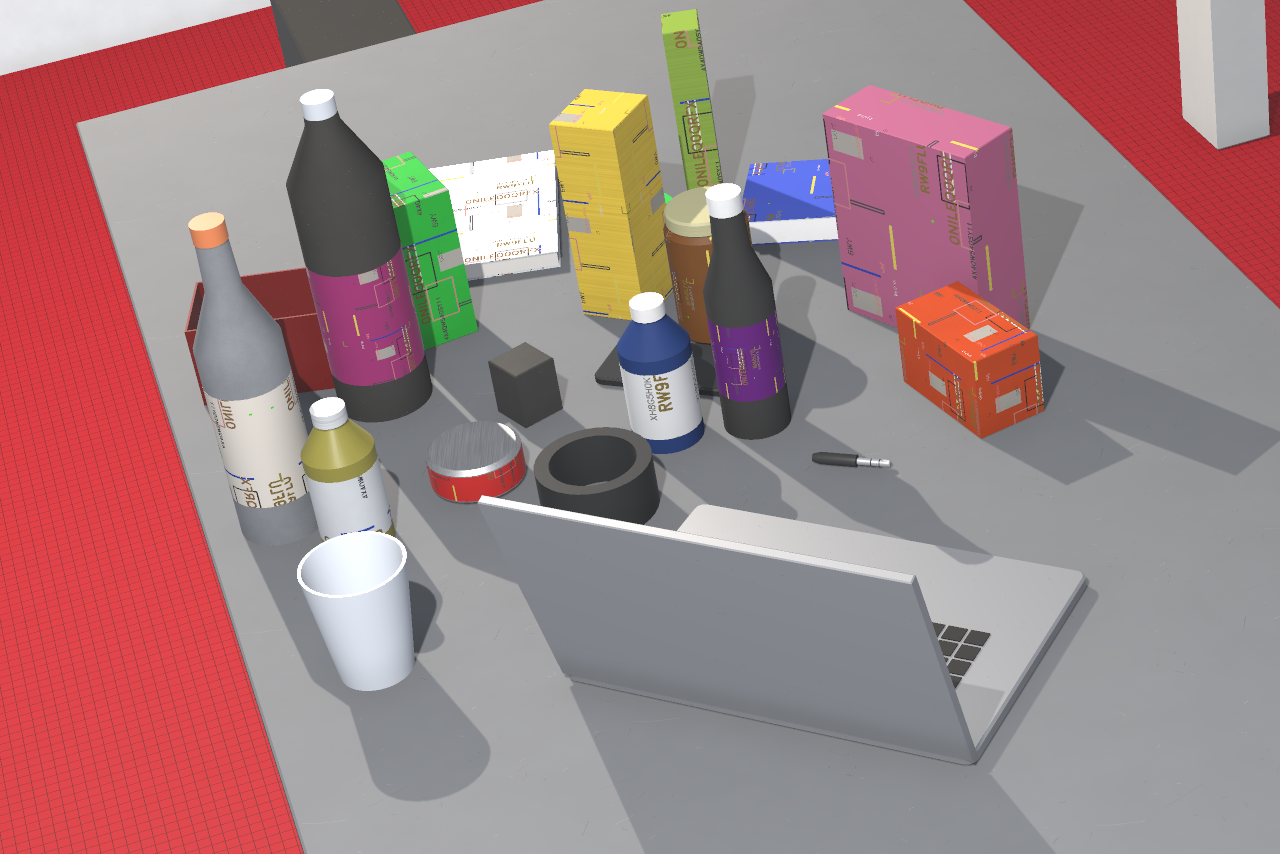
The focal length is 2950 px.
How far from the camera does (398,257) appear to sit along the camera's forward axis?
2.640 metres

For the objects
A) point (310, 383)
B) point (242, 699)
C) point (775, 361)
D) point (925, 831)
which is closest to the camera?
point (925, 831)

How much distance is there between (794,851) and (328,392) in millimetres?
822

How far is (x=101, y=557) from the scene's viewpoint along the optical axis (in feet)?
14.135

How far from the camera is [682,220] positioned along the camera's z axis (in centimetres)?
266.1

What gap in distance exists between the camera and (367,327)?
104.08 inches

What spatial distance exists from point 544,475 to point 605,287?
0.332 metres

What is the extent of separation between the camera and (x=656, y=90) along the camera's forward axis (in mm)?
3183

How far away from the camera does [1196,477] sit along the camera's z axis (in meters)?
2.435

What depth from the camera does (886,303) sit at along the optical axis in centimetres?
269.4

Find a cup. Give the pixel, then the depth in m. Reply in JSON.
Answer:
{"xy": [362, 607], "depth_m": 2.300}

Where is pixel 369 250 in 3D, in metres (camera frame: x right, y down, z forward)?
(-0.239, -0.156, 2.607)

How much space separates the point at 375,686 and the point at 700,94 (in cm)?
77.6

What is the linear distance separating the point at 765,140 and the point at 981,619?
88.3cm

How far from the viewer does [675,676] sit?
225.4cm

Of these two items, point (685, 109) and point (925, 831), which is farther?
point (685, 109)

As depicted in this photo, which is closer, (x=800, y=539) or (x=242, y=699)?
(x=800, y=539)

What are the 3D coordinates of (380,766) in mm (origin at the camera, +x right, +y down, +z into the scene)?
(-200, 262, 2275)
